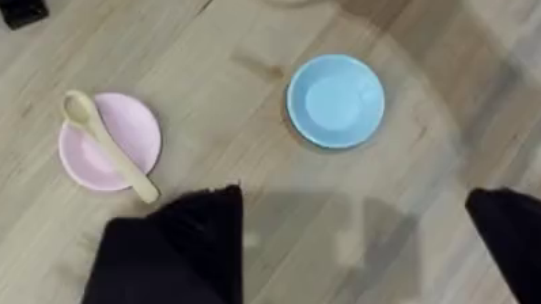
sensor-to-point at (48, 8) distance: 41 cm
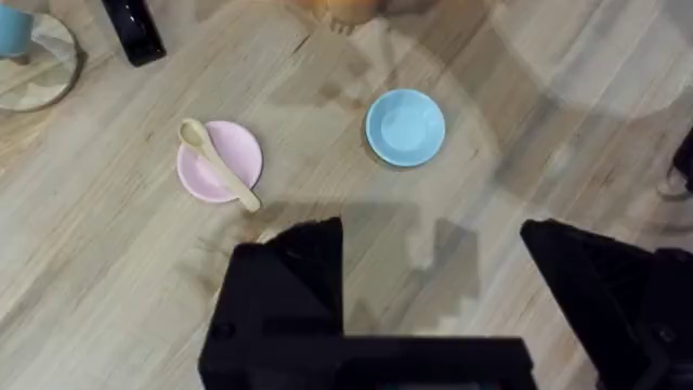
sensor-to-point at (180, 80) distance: 39 cm
